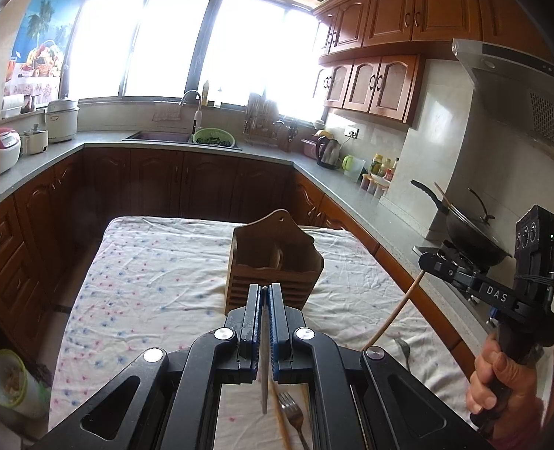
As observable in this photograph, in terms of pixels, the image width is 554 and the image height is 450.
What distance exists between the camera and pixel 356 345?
0.374 metres

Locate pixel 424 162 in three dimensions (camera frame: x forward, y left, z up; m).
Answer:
(0.890, -0.701, 0.299)

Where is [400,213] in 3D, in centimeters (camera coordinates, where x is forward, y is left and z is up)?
(102.4, -62.1, 6.2)

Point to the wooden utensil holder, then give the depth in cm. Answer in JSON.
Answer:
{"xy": [273, 270], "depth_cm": 34.2}

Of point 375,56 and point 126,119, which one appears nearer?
point 375,56

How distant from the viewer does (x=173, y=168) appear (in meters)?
1.277

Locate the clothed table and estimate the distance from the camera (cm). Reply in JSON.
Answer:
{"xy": [144, 278], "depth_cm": 38.4}

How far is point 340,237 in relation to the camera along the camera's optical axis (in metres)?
0.757

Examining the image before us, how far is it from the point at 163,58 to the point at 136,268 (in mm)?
1994

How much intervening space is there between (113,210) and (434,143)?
6.250 feet

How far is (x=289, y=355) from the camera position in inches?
2.83

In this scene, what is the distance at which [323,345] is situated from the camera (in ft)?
0.233

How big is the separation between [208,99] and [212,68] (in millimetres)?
357

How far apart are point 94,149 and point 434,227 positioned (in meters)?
1.900

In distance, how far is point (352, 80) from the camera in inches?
50.76

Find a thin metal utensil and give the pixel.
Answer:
(264, 374)

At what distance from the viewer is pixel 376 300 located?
50.8 cm

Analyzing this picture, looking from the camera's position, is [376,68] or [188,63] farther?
[188,63]

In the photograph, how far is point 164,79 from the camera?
153.6cm

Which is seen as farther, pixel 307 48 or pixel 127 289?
pixel 307 48
